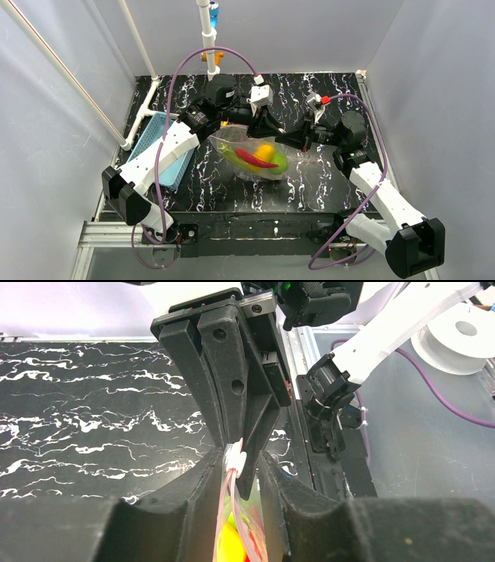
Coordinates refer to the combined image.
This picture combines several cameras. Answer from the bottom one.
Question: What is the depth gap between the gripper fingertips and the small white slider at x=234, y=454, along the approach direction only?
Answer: about 0.3 in

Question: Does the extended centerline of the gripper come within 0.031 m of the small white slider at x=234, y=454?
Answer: yep

